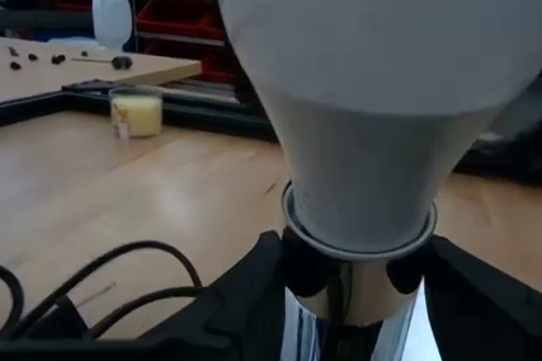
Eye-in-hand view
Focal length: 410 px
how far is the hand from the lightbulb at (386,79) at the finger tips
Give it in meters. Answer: 0.06 m in a straight line.
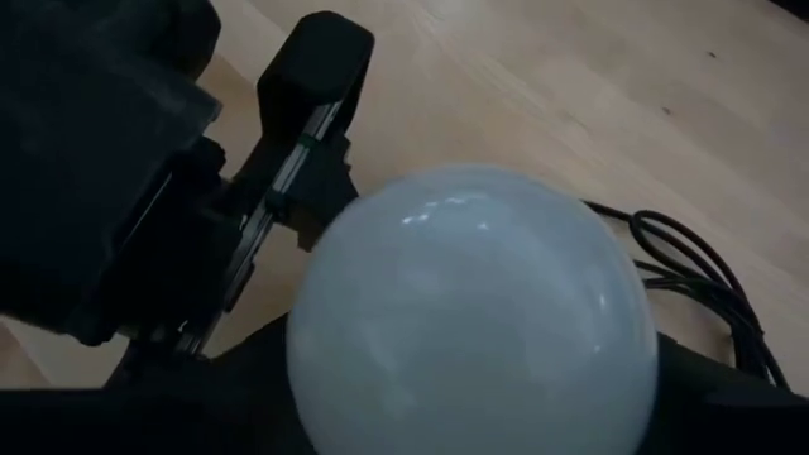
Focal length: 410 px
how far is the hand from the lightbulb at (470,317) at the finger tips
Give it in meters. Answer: 0.05 m in a straight line.
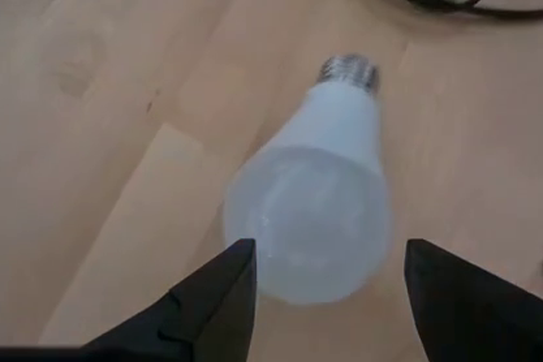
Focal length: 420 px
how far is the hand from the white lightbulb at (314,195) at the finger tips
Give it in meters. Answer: 0.02 m in a straight line.
